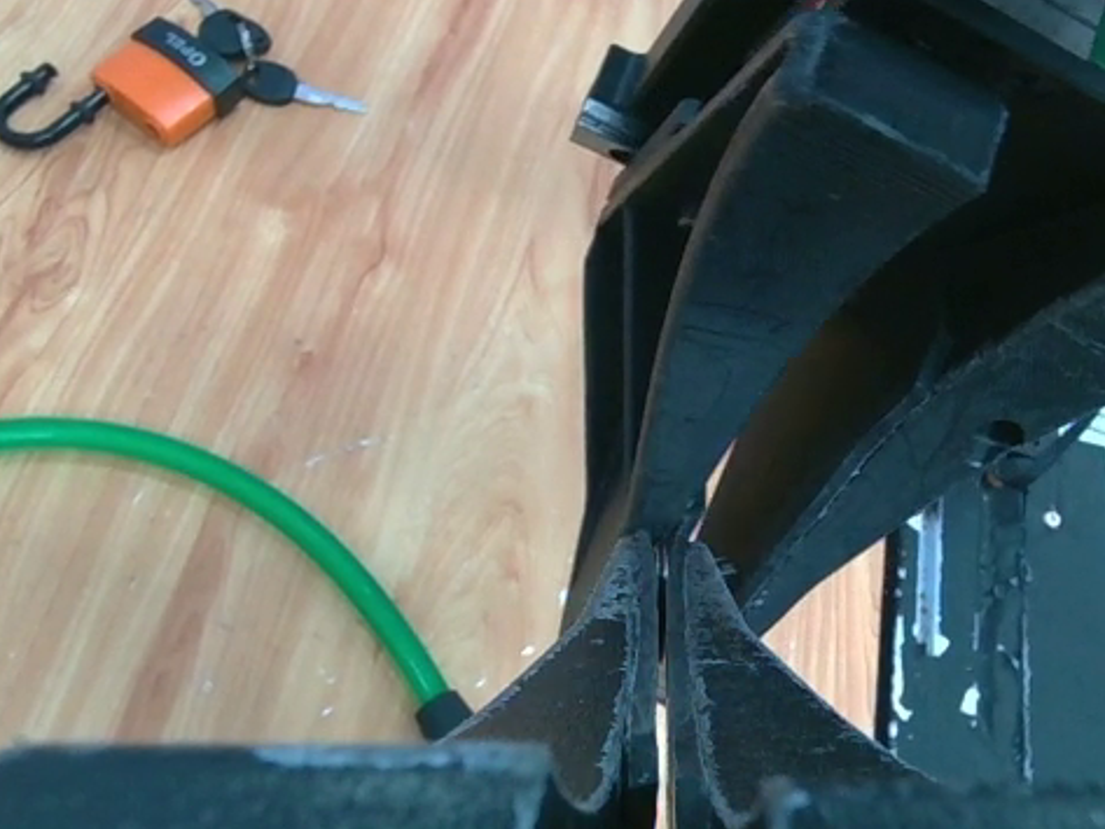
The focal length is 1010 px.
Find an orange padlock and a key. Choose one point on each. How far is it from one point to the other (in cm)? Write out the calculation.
Orange padlock: pixel (164, 80), depth ≈ 41.9 cm
Key: pixel (274, 87), depth ≈ 45.3 cm
Gap in the image plane ≈ 3.4 cm
Depth gap = 45.3 − 41.9 = 3.4 cm
Total distance = √(gap in the image plane² + depth gap²) = √(3.4² + 3.4²) = 4.8 cm
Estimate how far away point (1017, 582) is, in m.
0.469
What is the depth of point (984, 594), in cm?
46.2
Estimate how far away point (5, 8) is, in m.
0.433
